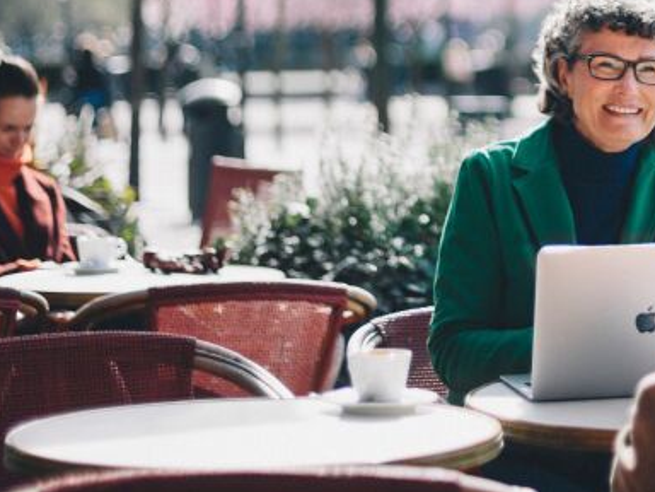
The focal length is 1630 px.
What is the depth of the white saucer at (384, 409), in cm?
321.3
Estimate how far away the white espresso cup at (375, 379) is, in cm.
325.6
